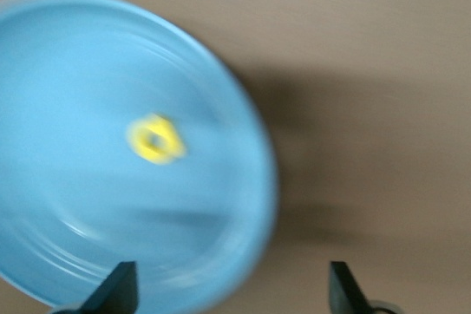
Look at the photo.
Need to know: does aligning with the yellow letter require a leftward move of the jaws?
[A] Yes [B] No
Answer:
[A] Yes
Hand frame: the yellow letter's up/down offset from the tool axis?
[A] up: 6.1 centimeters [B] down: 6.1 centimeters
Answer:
[A] up: 6.1 centimeters
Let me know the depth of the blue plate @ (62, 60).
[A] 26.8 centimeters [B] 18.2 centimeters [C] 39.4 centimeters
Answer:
[B] 18.2 centimeters
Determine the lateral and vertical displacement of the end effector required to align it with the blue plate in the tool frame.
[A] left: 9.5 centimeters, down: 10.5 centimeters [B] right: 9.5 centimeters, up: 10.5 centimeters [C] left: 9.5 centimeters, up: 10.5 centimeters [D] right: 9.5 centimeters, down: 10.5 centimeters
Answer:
[C] left: 9.5 centimeters, up: 10.5 centimeters
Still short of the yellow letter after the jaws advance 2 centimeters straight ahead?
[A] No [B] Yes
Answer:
[B] Yes
